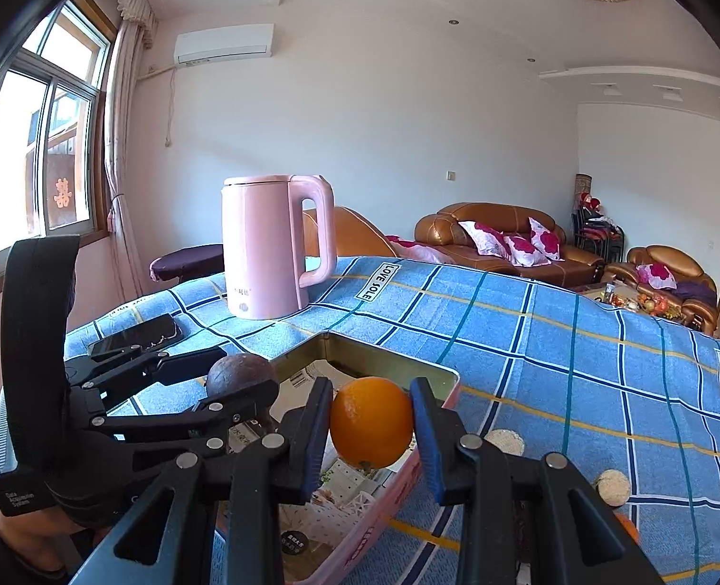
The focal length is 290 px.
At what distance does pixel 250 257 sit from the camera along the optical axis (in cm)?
40.8

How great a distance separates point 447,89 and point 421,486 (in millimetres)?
3157

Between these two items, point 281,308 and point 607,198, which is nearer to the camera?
point 281,308

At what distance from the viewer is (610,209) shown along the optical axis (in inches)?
111.49

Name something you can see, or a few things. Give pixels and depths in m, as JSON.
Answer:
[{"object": "orange", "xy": [371, 422], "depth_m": 0.095}]

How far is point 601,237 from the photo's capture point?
2680 millimetres

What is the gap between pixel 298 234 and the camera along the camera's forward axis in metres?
0.433

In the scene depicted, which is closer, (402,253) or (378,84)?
(402,253)

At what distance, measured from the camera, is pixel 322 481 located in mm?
175

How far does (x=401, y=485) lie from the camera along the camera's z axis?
13.8 cm

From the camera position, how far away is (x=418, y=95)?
224.5 cm

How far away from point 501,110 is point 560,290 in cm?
326.0

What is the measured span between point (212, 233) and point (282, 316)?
2017 millimetres

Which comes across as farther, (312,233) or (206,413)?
(312,233)

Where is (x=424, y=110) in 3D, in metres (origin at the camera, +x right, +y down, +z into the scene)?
(0.586, -1.719, 2.313)

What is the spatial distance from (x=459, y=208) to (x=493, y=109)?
1355mm

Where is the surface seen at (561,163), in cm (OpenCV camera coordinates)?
(273.5, -183.4, 302.5)

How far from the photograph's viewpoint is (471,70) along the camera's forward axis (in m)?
2.284
